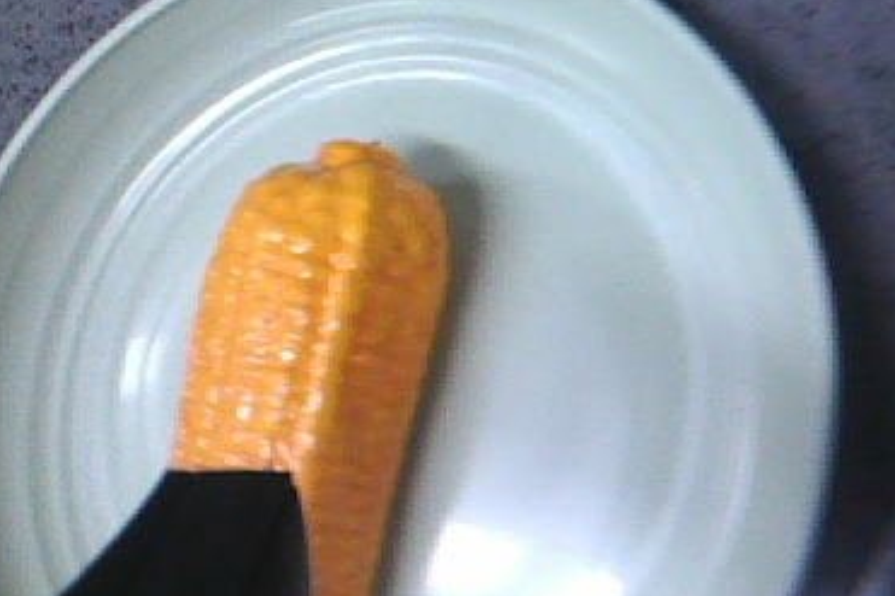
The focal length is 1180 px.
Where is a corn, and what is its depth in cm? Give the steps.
Pixel: (312, 329)
Edge pixels: (178, 427), (398, 482)
Apparent size = sqrt((398 - 178)^2 + (482 - 427)^2) = 227 px
Real size: about 4.2 cm
Depth = focal length * real size / apparent size = 1180 * 4.2 / 227 = 21.8 cm
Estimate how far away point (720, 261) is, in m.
0.231
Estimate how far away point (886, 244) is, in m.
0.232
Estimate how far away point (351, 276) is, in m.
0.214
